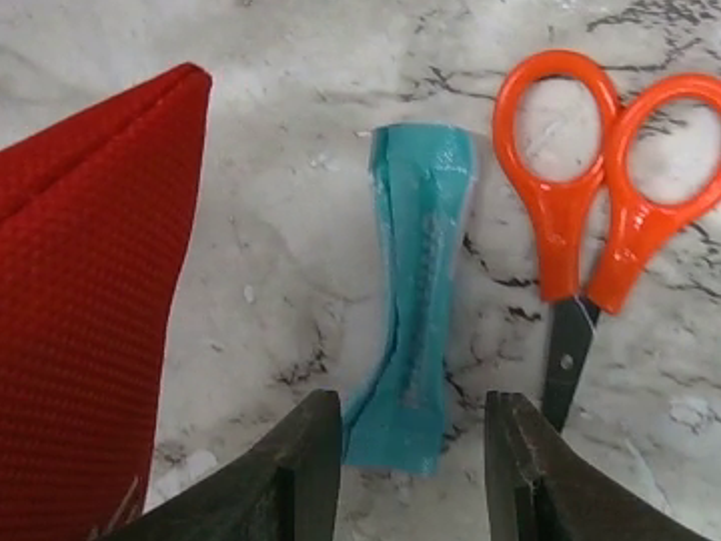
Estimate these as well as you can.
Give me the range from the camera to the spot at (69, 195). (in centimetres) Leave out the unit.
8.7
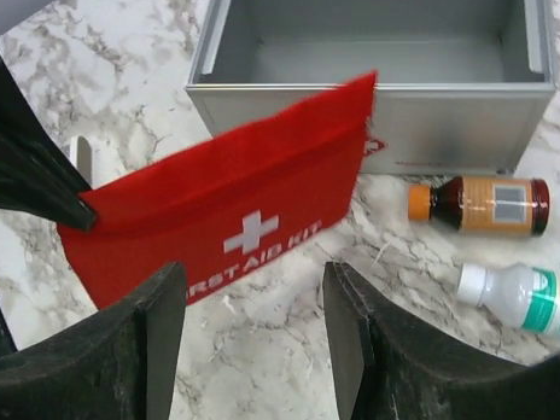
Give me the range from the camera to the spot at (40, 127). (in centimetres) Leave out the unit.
18.9
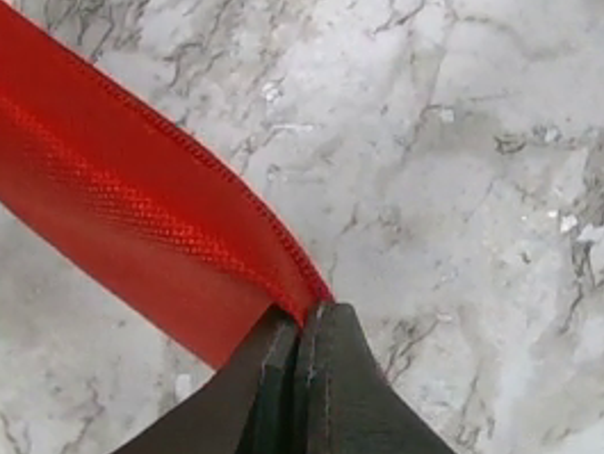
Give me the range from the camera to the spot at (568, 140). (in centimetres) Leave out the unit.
37.3
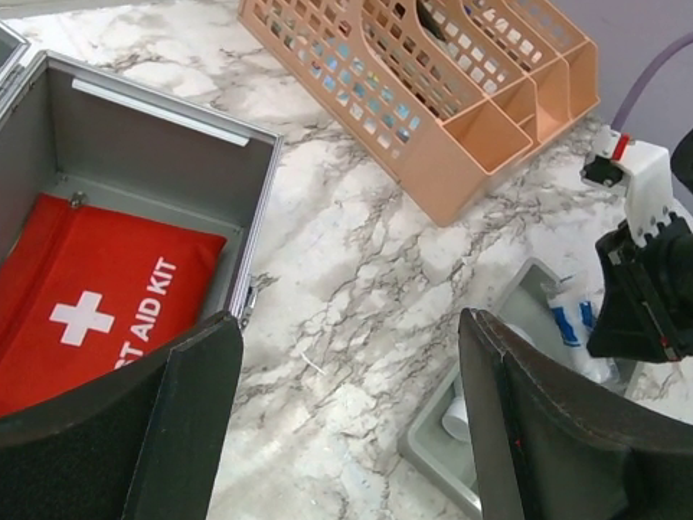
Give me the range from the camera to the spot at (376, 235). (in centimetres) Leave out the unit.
52.2
